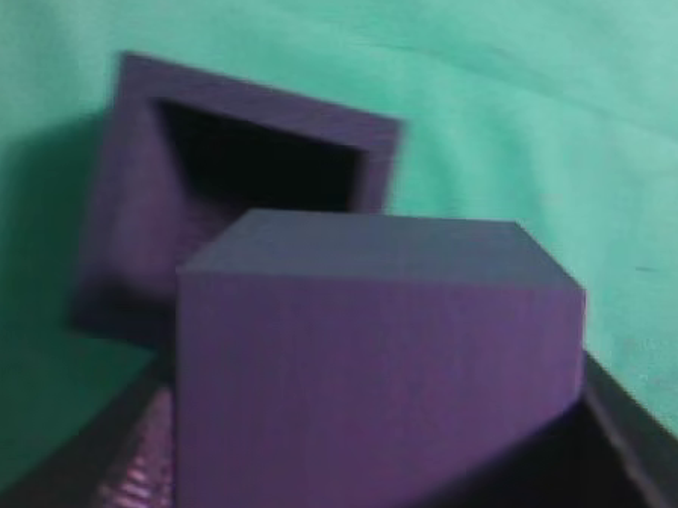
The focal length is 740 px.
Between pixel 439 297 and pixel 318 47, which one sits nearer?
pixel 439 297

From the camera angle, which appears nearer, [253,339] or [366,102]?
[253,339]

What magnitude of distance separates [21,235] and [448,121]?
0.559 feet

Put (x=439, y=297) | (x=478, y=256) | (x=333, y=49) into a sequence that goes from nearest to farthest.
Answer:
(x=439, y=297) → (x=478, y=256) → (x=333, y=49)

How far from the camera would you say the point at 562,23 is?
271mm

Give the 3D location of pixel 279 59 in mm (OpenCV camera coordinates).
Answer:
(-23, -74, 281)

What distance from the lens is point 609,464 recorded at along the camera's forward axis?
90 mm

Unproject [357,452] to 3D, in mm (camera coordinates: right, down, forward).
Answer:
(3, 26, 99)

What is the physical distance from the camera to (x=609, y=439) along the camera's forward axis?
9.1 cm

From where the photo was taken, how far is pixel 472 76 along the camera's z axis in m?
0.28

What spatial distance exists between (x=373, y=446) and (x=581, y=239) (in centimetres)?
20.4

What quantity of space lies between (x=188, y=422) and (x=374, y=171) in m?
0.11

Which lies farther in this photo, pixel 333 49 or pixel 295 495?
pixel 333 49

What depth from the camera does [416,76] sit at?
0.28 m

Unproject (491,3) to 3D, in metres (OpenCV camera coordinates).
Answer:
(0.057, -0.095, 0.272)

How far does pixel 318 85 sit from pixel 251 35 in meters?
0.03

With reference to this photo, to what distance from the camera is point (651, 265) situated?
0.917 feet

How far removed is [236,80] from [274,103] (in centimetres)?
1.2

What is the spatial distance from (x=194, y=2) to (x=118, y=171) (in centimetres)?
10.5

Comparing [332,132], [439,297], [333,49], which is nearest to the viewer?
[439,297]

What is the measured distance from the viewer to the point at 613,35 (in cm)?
27.0

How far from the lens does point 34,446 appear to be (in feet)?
1.00

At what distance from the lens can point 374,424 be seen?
0.10m
